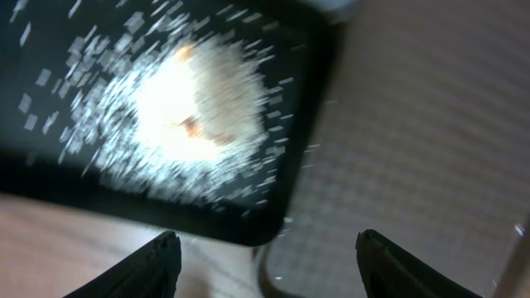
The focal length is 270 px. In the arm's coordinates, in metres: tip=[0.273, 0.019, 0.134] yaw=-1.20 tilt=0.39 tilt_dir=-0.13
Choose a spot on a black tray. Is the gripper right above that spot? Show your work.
Black tray: pixel (242, 222)
Spot straight below the gripper: (233, 169)
Error right in the image ≈ 0.007 m
Error up in the image ≈ -0.047 m
Image right, in the arm's axes = (cos(yaw), sin(yaw)) = (cos(-1.20), sin(-1.20)) = (0.362, -0.932)
Image up, in the arm's axes = (-sin(yaw), cos(yaw)) = (0.932, 0.362)
Move = error right × image right + error up × image up = 0.007 × (0.362, -0.932) + (-0.047) × (0.932, 0.362) = (-0.041, -0.024) m
Target = tip + move = (0.273, 0.019) + (-0.041, -0.024) = (0.232, -0.005) m
Length of the move = √((-0.041)² + (-0.024)²) = 0.048 m
Lined up (within 0.02 m)? 0.048 ≥ 0.02, so no
